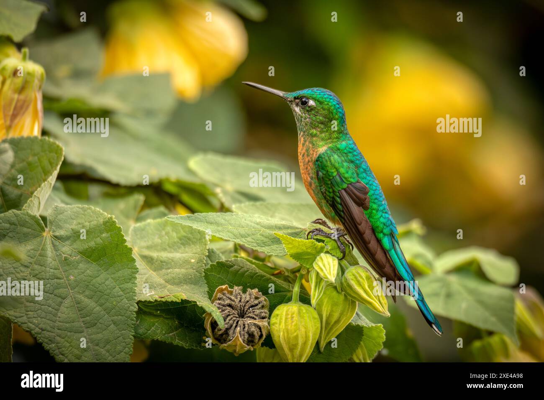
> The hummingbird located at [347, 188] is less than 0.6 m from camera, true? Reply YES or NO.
YES
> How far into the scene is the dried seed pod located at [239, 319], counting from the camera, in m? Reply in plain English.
From where the picture was taken, the dried seed pod located at [239, 319] is about 0.277 m away.
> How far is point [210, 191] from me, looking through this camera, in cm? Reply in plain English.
The estimated depth of point [210, 191] from the camera is 37.9 cm.
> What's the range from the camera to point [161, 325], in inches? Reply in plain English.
The z-distance from the camera to point [161, 325] is 11.3 in.
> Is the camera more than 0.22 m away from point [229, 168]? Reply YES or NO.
YES
